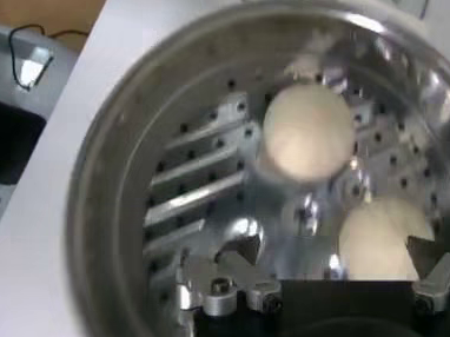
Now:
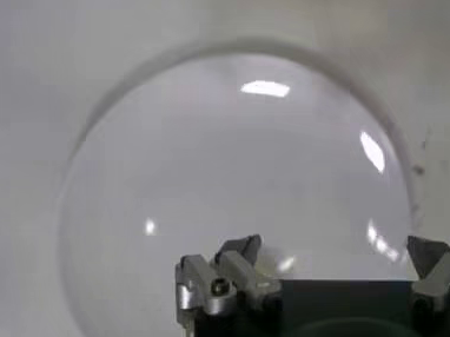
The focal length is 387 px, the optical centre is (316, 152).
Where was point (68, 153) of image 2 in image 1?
out of view
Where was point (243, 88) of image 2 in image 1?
out of view
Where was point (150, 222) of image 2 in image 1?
out of view
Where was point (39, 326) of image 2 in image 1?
out of view
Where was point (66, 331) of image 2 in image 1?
out of view
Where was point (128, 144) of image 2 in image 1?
out of view
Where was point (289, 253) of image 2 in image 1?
out of view
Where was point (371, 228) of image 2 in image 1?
out of view
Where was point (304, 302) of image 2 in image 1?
on the gripper
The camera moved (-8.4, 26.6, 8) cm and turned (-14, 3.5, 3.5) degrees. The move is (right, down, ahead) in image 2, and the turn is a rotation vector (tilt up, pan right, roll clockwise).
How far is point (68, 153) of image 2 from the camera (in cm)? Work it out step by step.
Match in image 1: out of view, so can't triangulate
Depth by eye ≈ 33.4 cm
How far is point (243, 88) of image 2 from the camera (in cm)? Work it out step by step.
Match in image 1: out of view, so can't triangulate
Depth by eye ≈ 35.4 cm
